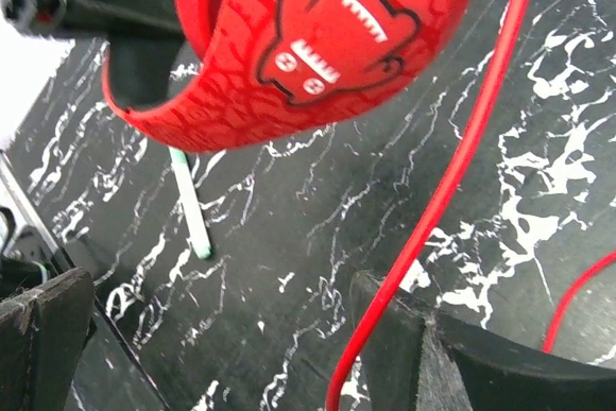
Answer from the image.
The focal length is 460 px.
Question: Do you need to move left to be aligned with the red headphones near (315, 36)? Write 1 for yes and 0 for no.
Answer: 0

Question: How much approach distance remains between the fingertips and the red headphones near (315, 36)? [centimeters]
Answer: 3

